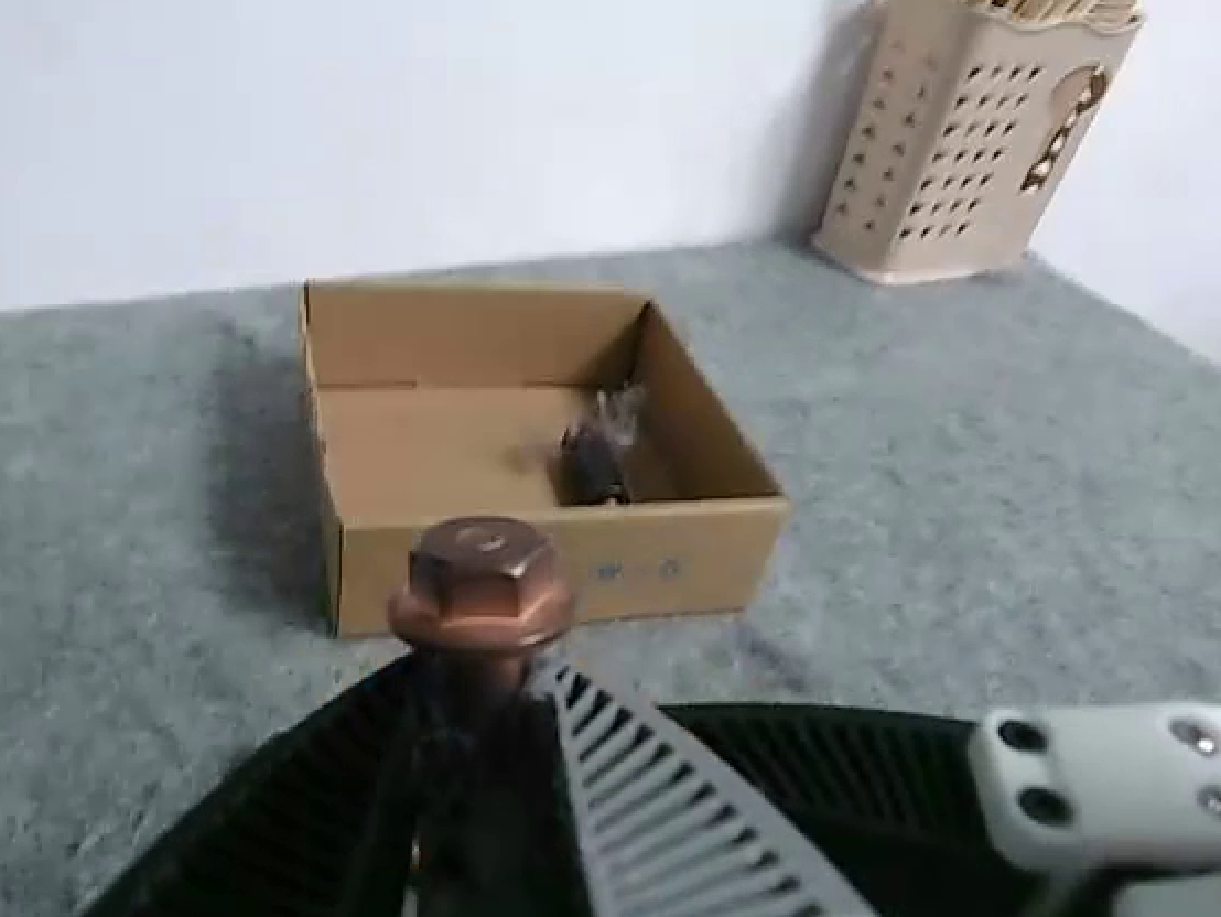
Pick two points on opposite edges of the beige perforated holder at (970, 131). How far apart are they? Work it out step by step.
Actual size ≈ 13.3 cm
Edge pixels: (864, 89), (1075, 155)
Size in pixels = √((1075 - 864)² + (155 - 89)²) = 221 px
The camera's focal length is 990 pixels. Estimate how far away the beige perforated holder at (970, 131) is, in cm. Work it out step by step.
Distance from the camera = focal length · actual size / size in pixels = 990 · 13.3 / 221 = 59.6 cm
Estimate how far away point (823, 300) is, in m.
0.579
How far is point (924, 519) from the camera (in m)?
0.426
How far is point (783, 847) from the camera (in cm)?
8.7
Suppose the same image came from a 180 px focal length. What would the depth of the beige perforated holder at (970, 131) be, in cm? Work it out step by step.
Distance from the camera = focal length · actual size / size in pixels = 180 · 13.3 / 221 = 10.8 cm
